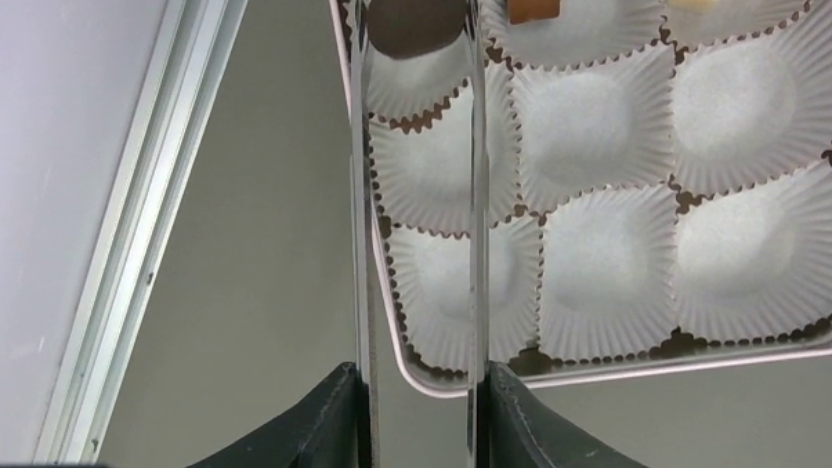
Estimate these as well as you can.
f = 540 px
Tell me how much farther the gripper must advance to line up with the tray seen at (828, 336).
About 4.5 centimetres

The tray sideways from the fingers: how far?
Right by 15.8 centimetres

